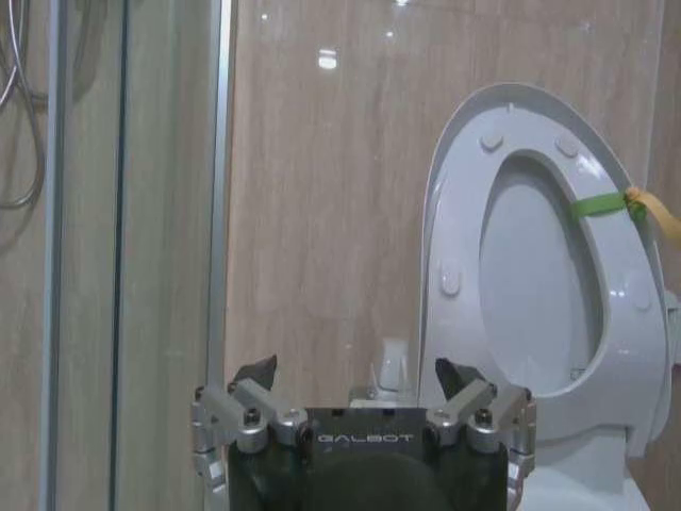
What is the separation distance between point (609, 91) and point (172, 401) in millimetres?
1263

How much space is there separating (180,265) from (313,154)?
394mm

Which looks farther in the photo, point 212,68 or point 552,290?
point 212,68

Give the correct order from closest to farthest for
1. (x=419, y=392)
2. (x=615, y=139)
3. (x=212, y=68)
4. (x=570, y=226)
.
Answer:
(x=419, y=392)
(x=570, y=226)
(x=212, y=68)
(x=615, y=139)

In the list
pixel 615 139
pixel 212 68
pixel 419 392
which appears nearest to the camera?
pixel 419 392

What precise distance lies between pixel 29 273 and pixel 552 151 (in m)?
1.17

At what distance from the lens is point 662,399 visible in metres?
0.54

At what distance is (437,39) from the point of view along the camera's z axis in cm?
91.5

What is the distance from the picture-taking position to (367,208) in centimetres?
92.2

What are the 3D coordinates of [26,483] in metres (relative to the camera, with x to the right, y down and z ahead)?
(-0.779, 0.409, 0.850)

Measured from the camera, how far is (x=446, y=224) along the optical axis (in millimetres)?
603

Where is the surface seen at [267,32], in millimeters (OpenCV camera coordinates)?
(-204, -457, 918)

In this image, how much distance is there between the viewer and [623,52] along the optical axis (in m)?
0.92

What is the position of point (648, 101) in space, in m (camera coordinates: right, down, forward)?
(0.826, -0.325, 0.931)

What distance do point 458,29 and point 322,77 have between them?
0.37 m

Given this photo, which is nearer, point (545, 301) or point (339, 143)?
point (545, 301)

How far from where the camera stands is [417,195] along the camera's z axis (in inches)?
36.15

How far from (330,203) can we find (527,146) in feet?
1.55

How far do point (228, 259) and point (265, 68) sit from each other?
0.40 metres

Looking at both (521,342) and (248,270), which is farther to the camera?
(248,270)

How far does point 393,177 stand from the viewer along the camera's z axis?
0.92 m

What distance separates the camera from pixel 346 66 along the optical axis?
919 millimetres

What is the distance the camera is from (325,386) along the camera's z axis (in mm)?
911
